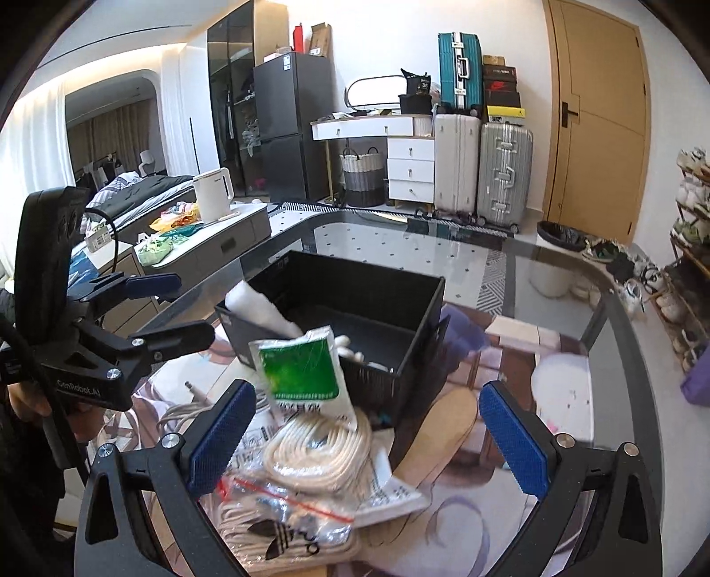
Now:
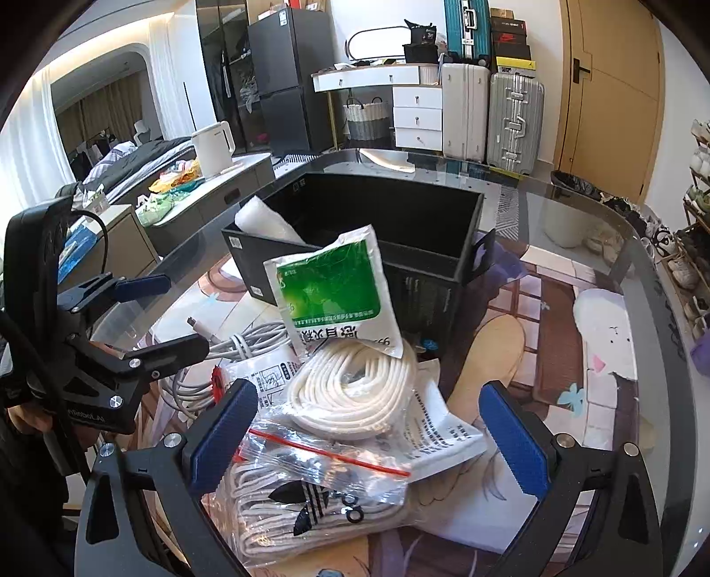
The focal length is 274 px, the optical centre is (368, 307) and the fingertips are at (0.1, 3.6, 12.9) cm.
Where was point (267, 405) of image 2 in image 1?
[248, 460]
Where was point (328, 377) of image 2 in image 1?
[297, 442]
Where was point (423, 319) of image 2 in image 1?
[375, 400]
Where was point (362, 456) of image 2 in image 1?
[319, 505]
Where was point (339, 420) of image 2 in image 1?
[303, 477]
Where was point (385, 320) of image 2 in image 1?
[343, 402]
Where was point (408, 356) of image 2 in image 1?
[363, 428]
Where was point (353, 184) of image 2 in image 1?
[330, 265]
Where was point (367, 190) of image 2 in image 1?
[342, 272]
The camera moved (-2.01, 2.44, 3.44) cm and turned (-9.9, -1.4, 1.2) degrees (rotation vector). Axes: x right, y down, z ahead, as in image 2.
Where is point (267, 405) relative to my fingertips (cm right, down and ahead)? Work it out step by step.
Match in image 1: (248, 460)
Lens distortion: too large to triangulate
Depth by eye ≈ 13.9 cm
Right of the camera ≈ -5.7 cm
Down from the camera ≈ 5.5 cm
Offset = (right, down, depth) − fingertips = (-5.7, 5.5, 13.9) − (0.1, 3.6, 12.9) = (-5.8, 1.9, 1.0) cm
If I closed now, would that point be between the fingertips? no
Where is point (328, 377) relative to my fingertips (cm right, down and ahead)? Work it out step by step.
Match in image 1: (297, 442)
Lens distortion: too large to triangulate
Depth by eye ≈ 13.0 cm
Right of the camera = (x − centre x) × depth ÷ focal length = (328 − 368) × 13.0 ÷ 274 = -1.9 cm
Down from the camera = (y − centre y) × depth ÷ focal length = (377 − 307) × 13.0 ÷ 274 = 3.3 cm
Offset = (right, down, depth) − fingertips = (-1.9, 3.3, 13.0) − (0.1, 3.6, 12.9) = (-2.0, -0.3, 0.1) cm
If I closed now, would that point be between the fingertips? maybe
